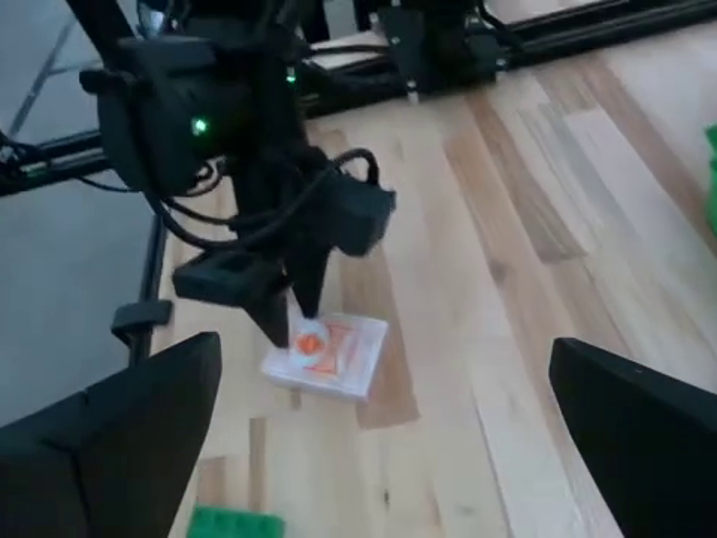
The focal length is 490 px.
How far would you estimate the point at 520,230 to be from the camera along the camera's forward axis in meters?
0.455

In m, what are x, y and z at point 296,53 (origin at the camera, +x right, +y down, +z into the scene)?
(-0.037, -0.129, 0.288)

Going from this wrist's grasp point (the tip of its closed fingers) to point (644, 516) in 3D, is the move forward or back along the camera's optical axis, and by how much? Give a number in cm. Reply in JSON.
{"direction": "back", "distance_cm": 2.9}

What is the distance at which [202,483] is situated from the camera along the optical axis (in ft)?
1.191

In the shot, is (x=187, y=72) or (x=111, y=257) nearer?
(x=187, y=72)

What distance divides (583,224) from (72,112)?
2756 millimetres

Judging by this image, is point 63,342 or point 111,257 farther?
point 111,257

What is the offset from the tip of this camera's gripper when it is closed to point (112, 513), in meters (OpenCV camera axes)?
(-0.041, 0.014, -0.045)

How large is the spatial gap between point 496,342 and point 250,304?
20.3cm

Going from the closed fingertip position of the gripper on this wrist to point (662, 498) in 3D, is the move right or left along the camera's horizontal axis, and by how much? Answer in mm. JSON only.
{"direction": "right", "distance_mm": 40}

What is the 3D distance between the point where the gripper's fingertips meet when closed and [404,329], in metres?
0.308

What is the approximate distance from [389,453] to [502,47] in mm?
498

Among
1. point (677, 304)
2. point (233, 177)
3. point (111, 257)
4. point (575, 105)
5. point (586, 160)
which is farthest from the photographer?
point (111, 257)

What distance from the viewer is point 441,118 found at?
0.572 metres

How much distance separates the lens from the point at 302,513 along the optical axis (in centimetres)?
34.0

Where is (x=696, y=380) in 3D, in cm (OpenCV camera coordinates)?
(24.0, 7.9, 34.9)

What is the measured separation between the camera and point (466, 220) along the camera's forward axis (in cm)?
47.3

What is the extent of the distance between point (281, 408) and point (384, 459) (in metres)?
0.093

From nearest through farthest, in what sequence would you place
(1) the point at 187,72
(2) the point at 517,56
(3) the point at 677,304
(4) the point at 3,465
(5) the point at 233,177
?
(4) the point at 3,465
(1) the point at 187,72
(5) the point at 233,177
(3) the point at 677,304
(2) the point at 517,56

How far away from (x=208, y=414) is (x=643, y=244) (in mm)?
428

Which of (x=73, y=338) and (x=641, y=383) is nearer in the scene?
(x=641, y=383)

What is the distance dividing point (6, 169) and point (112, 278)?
45.10 inches

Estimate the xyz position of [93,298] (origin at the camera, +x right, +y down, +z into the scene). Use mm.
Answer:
(-920, 101, 1643)

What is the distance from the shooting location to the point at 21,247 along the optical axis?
1.872m

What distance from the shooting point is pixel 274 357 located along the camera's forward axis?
408mm

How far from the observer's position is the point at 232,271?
1.042ft

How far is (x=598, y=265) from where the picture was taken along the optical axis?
41.8 centimetres
